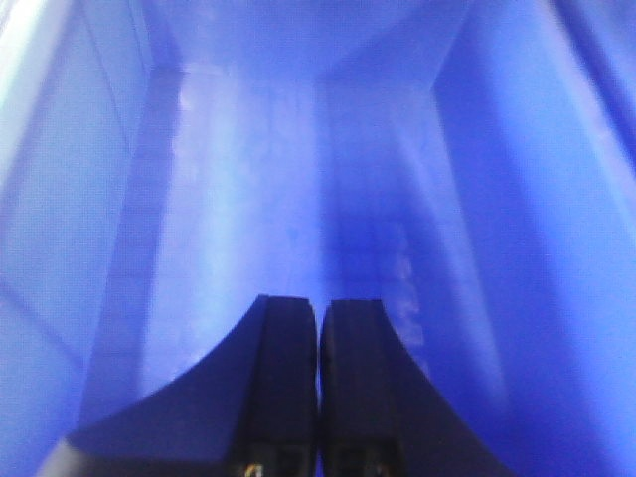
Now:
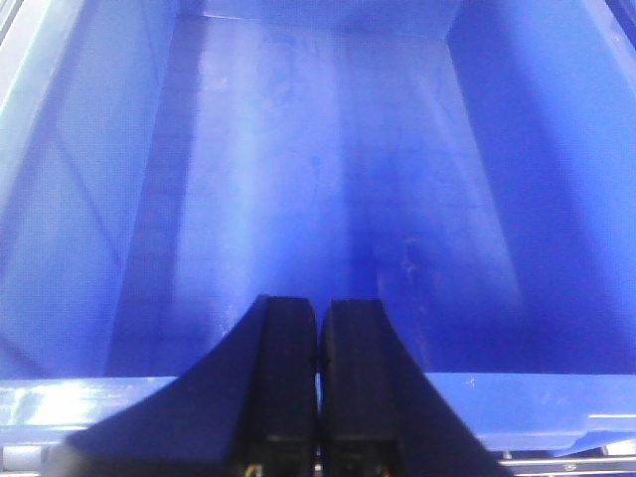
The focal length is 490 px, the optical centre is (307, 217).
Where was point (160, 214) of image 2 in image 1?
[127, 300]
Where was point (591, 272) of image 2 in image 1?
[575, 382]
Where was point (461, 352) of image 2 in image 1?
hidden
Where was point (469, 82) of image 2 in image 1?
[455, 141]
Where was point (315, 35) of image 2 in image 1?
[297, 88]
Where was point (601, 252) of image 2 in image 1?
[585, 365]
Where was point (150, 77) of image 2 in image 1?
[119, 150]
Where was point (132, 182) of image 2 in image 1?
[96, 271]
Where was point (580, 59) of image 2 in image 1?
[565, 150]
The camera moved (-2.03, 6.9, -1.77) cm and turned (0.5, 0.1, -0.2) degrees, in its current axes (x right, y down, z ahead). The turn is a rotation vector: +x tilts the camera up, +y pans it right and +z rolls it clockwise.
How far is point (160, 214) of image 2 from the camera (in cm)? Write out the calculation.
Same point in image 1: (127, 300)
Lens distortion: small
Without the rotation = (127, 300) rotated by (-0.5, -0.1, 0.2) degrees = (125, 304)
Shift in y = 304 - 214 = 90 px
Pixels from centre = 304 - 217 = 87 px
Depth = (focal length * move down - pixels from centre * move ahead) / shift = (490 * 6.9 - 87 * (-1.77)) / 90 = (3381 - (-153.99)) / 90 = 3534.99 / 90 = 39.3 cm
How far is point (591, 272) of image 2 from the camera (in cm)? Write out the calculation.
Same point in image 1: (575, 382)
Lens distortion: small
Without the rotation = (575, 382) rotated by (-0.5, -0.1, 0.2) degrees = (574, 388)
Shift in y = 388 - 272 = 116 px
Pixels from centre = 388 - 217 = 171 px
Depth = (focal length * move down - pixels from centre * move ahead) / shift = (490 * 6.9 - 171 * (-1.77)) / 116 = (3381 - (-302.67)) / 116 = 3683.67 / 116 = 31.8 cm
